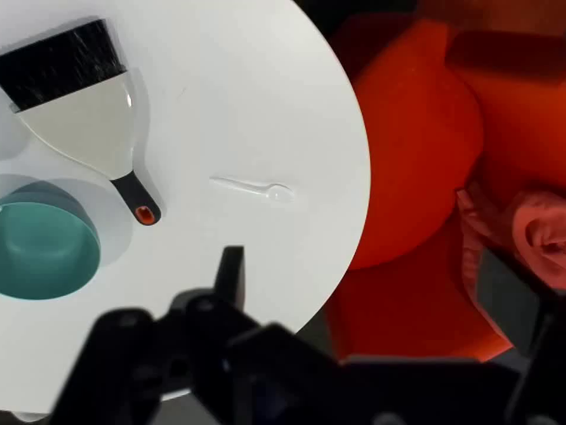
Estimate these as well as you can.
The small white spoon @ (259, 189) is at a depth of 700 millimetres.
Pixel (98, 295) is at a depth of 746 millimetres.
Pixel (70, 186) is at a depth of 619 millimetres.
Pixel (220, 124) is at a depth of 620 millimetres.
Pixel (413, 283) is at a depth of 1264 millimetres.
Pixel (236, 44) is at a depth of 564 millimetres.
